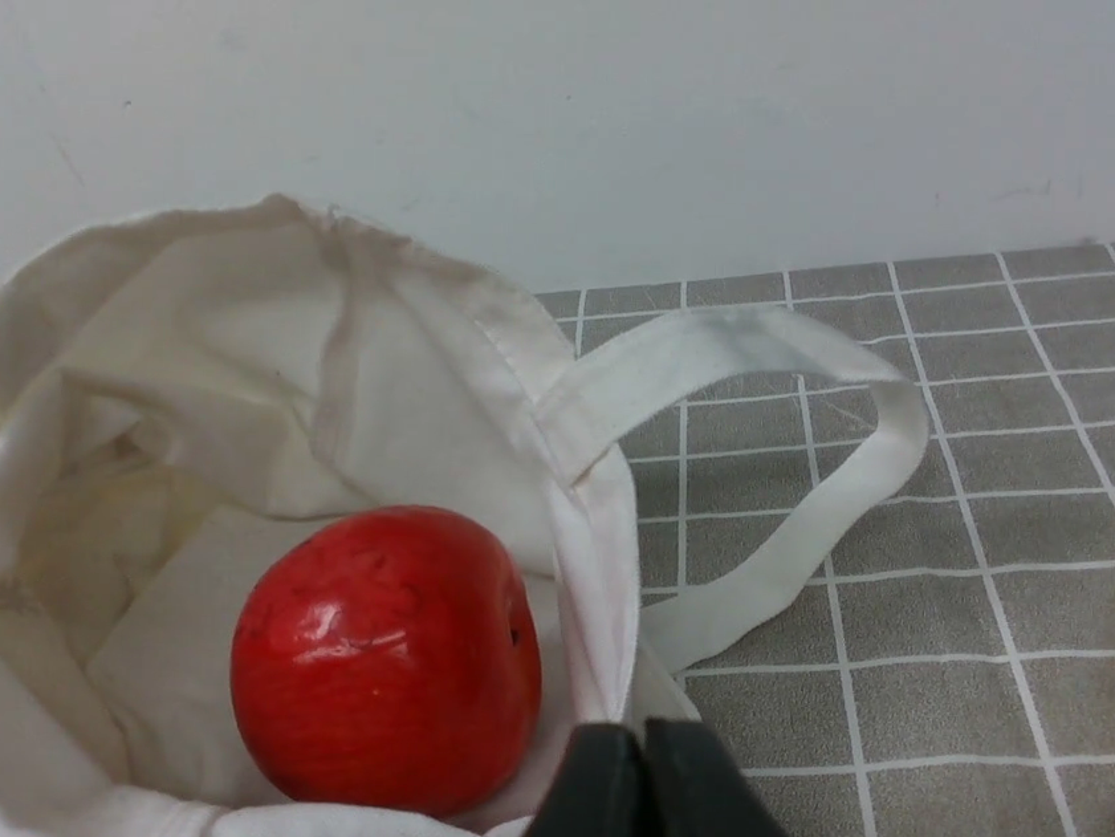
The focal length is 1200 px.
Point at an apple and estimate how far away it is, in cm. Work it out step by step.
Pixel: (385, 654)
Edge pixels: (233, 637), (540, 675)
Size in the image = √((540 − 233)² + (675 − 637)²) = 309 px
Actual size ≈ 7.9 cm
Distance = focal length × actual size ÷ size in the image = 1200 × 7.9 ÷ 309 = 30.7 cm
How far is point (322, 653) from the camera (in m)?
0.285
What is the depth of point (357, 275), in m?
0.336
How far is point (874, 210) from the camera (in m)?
0.596
